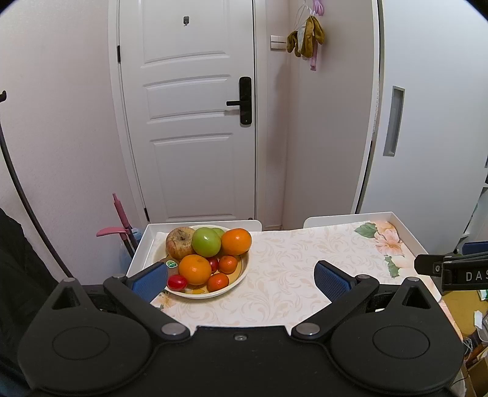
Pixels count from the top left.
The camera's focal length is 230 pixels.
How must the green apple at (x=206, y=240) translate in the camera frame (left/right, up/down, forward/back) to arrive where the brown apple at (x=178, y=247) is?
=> Left 5.5 cm, then down 1.6 cm, then forward 1.6 cm
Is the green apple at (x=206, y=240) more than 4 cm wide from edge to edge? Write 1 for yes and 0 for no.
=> 1
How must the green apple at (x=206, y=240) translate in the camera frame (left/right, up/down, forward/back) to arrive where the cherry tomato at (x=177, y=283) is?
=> Left 4.3 cm, then down 6.6 cm, then back 4.8 cm
